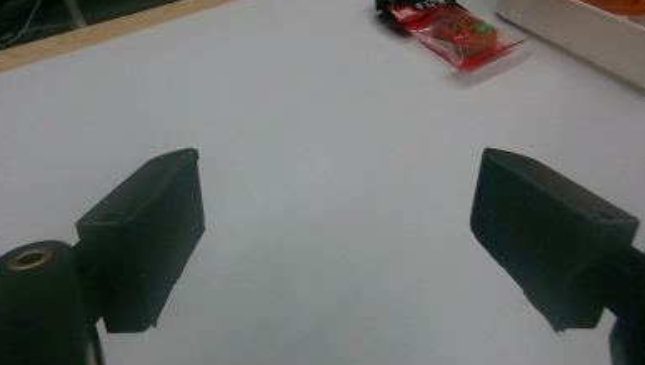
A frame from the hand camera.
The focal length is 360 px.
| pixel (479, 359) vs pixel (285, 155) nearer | pixel (479, 359) |
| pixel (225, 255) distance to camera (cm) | 22 |
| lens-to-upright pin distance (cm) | no upright pin visible |
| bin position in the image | (589, 25) |
